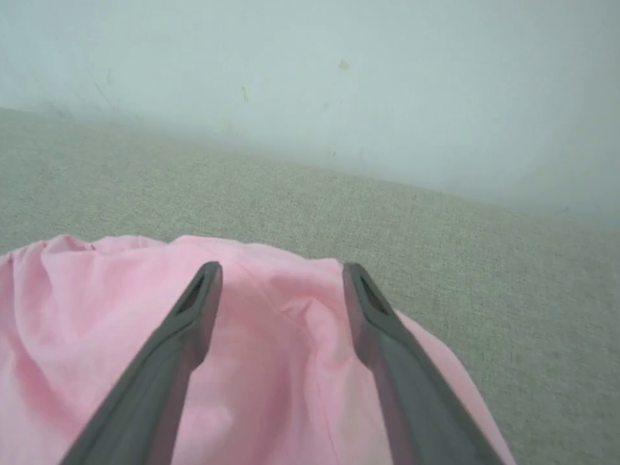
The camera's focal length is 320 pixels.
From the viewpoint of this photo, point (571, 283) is 18.8 centimeters away.
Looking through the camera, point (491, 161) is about 35.9 centimeters away.
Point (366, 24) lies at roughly 30.9 centimeters from the camera.
